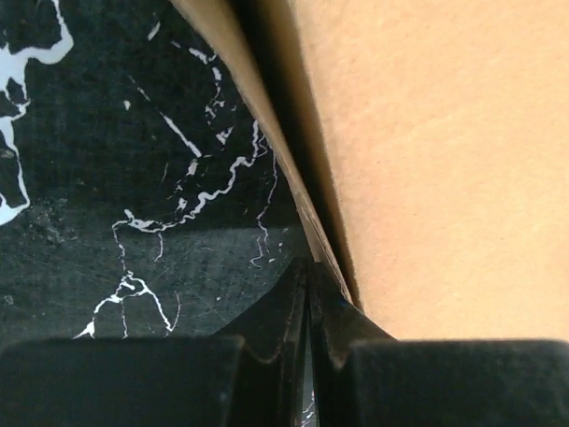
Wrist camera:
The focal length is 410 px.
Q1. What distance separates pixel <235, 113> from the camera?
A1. 12.9 cm

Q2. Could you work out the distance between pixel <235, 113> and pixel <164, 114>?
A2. 2.1 cm

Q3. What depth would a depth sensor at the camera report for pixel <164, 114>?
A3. 12.3 cm

